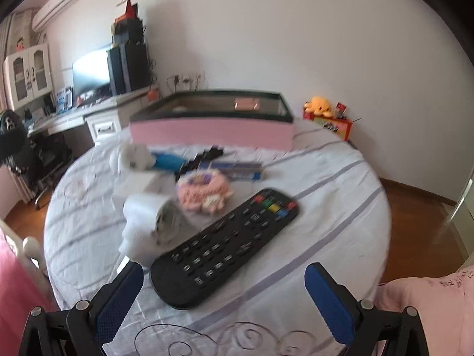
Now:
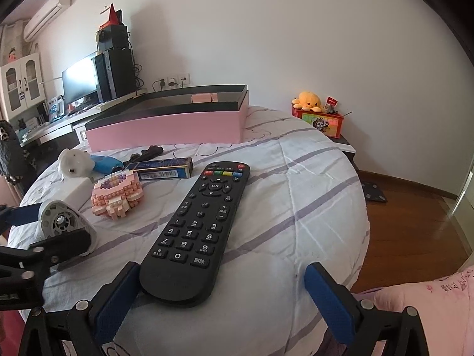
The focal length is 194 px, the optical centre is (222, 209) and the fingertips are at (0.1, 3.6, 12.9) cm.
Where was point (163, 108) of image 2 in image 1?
[213, 112]
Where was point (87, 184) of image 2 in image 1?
[155, 179]
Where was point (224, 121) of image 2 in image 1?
[278, 131]
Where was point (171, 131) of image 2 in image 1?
[222, 133]
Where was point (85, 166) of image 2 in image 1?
[147, 161]
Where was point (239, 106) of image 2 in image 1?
[293, 119]
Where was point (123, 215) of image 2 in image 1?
[221, 212]
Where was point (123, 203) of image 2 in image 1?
[221, 200]
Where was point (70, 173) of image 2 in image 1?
[130, 167]
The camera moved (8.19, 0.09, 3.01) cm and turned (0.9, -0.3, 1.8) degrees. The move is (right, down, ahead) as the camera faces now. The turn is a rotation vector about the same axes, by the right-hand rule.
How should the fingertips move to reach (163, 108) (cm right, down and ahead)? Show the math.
In image 1: (213, 112)
Lens distortion: too large to triangulate
Depth ≈ 23.6 cm
Right of the camera ≈ -8.3 cm
Down from the camera ≈ -14.0 cm
From the fingertips = (right, down, depth) - fingertips = (-8.3, -14.0, 23.6) - (0.1, 3.6, 12.9) = (-8.4, -17.6, 10.7) cm
Would the fingertips close on that exact spot? no
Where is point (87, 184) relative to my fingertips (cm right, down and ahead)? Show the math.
In image 1: (155, 179)
Lens distortion: too large to triangulate
Depth ≈ 17.9 cm
Right of the camera ≈ -15.3 cm
Down from the camera ≈ -2.8 cm
From the fingertips = (right, down, depth) - fingertips = (-15.3, -2.8, 17.9) - (0.1, 3.6, 12.9) = (-15.4, -6.4, 5.0) cm
Would the fingertips close on that exact spot? no
